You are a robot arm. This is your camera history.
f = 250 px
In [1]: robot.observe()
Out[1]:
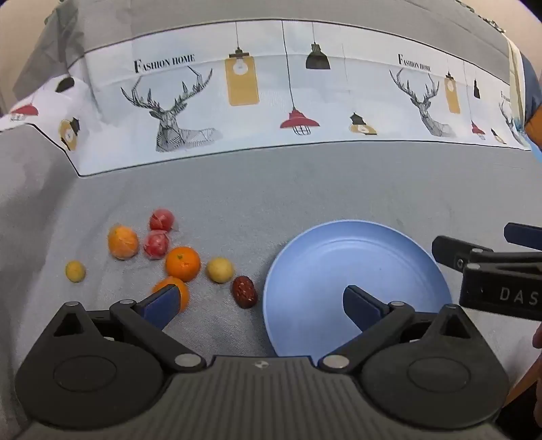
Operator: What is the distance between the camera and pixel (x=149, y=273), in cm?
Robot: Pixel (x=149, y=273) appears at a camera distance of 26.2 cm.
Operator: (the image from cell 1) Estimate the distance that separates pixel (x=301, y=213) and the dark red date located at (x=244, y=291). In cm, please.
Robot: A string stretched from pixel (x=301, y=213) to the dark red date located at (x=244, y=291) would measure 13.6 cm.
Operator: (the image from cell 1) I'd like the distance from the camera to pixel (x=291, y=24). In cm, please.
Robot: Pixel (x=291, y=24) lies at roughly 41.6 cm from the camera.
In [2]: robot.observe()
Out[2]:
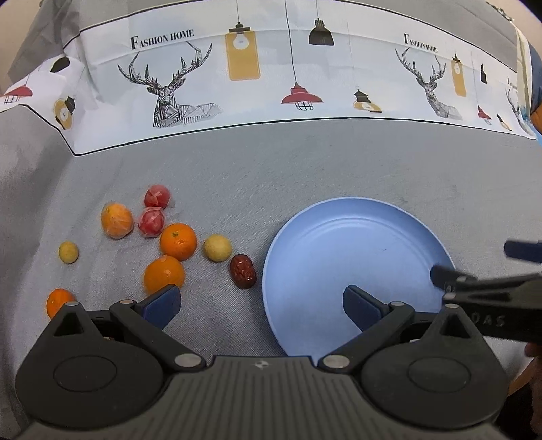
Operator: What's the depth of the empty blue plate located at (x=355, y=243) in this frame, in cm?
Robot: The empty blue plate located at (x=355, y=243) appears at a camera distance of 25.5 cm.
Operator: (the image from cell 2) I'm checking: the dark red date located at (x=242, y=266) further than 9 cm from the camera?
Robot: Yes.
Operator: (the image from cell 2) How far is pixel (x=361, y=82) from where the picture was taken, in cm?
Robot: Pixel (x=361, y=82) appears at a camera distance of 46.0 cm.
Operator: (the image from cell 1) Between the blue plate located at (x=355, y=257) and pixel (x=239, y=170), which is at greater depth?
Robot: Of the blue plate located at (x=355, y=257) and pixel (x=239, y=170), the camera is farther from pixel (x=239, y=170).
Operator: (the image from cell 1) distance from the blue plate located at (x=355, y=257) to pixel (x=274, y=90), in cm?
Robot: The real-world distance between the blue plate located at (x=355, y=257) and pixel (x=274, y=90) is approximately 38.5 cm.
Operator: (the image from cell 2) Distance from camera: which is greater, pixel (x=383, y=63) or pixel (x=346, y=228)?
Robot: Given pixel (x=383, y=63) and pixel (x=346, y=228), the farther one from the lens is pixel (x=383, y=63).
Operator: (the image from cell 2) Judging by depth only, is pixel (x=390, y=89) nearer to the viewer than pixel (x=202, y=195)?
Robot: No.
